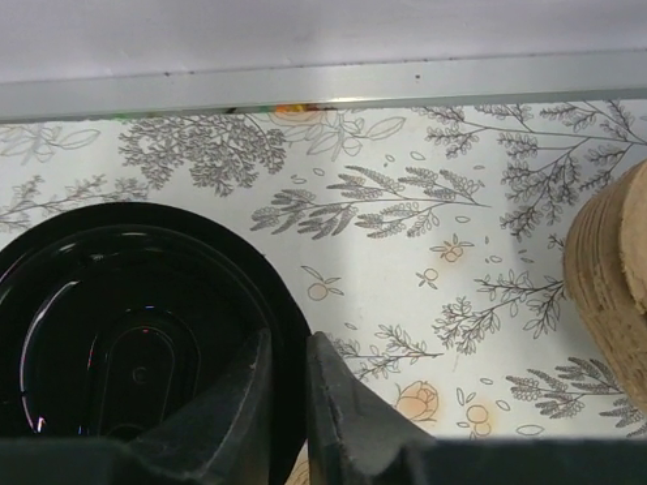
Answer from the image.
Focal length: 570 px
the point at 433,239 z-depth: 265 millimetres.
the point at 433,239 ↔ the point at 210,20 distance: 141 millimetres.
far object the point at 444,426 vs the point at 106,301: The point at 444,426.
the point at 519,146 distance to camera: 278 millimetres.
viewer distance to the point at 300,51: 279 millimetres.
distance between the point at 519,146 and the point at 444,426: 137 millimetres.
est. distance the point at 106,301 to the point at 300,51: 177 millimetres.
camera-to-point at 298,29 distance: 263 millimetres.
